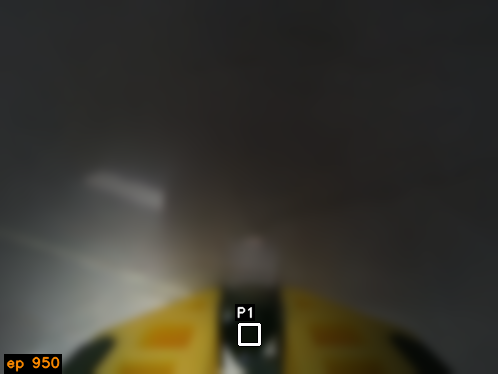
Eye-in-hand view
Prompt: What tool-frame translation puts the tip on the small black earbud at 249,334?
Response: 0.000 m left, 0.005 m down and 0.007 m back

